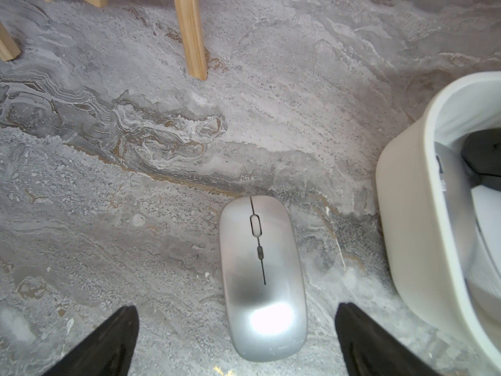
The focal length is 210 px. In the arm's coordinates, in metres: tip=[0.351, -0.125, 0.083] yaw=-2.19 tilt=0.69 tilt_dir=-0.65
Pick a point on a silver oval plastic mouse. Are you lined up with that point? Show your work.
Silver oval plastic mouse: at (266, 307)
Where the gripper would land if lowered vertically: (235, 288)
Offset right in the picture ≈ 0.020 m
Offset up in the picture ≈ -0.011 m
Picture right, in the arm's axes = (cos(yaw), sin(yaw)) = (cos(-2.19), sin(-2.19)) = (-0.580, -0.814)
Picture up, in the arm's axes = (-sin(yaw), cos(yaw)) = (0.814, -0.580)
Move = offset right · picture right + offset up · picture up = 0.020 · (-0.580, -0.814) + (-0.011) · (0.814, -0.580) = (-0.021, -0.010) m
Target = tip + move = (0.351, -0.125) + (-0.021, -0.010) = (0.330, -0.135) m
Distance to move = √((-0.021)² + (-0.010)²) = 0.023 m
Lined up (within 0.02 m)? 0.023 ≥ 0.02, so no
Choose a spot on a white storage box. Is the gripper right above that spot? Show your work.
White storage box: at (431, 273)
Where the gripper would land if lowered vertically: (235, 288)
Offset right in the picture ≈ 0.110 m
Offset up in the picture ≈ 0.012 m
Picture right, in the arm's axes = (cos(yaw), sin(yaw)) = (cos(-2.19), sin(-2.19)) = (-0.580, -0.814)
Picture up, in the arm's axes = (-sin(yaw), cos(yaw)) = (0.814, -0.580)
Move = offset right · picture right + offset up · picture up = 0.110 · (-0.580, -0.814) + 0.012 · (0.814, -0.580) = (-0.054, -0.096) m
Target = tip + move = (0.351, -0.125) + (-0.054, -0.096) = (0.297, -0.221) m
Distance to move = √((-0.054)² + (-0.096)²) = 0.110 m
Lined up (within 0.02 m)? 0.110 ≥ 0.02, so no
